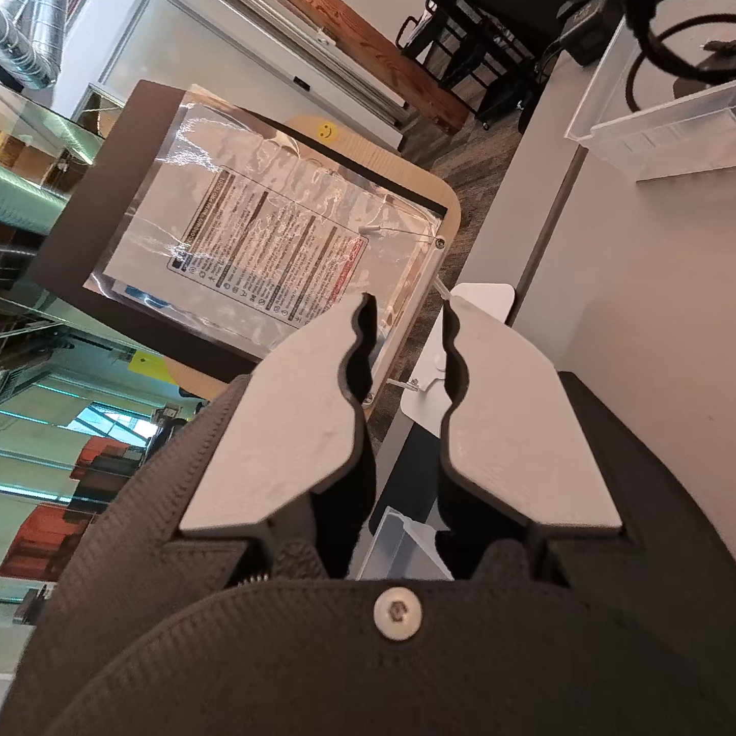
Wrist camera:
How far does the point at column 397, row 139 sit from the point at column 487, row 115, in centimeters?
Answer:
Around 194.1 cm.
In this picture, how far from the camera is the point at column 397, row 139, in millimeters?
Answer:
Somewhere near 3999 mm.
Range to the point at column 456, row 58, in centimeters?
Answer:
The depth is 218.1 cm.
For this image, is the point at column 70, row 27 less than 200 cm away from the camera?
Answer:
no
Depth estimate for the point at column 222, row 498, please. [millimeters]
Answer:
Its depth is about 73 mm.
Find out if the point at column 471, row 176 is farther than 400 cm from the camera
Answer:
no
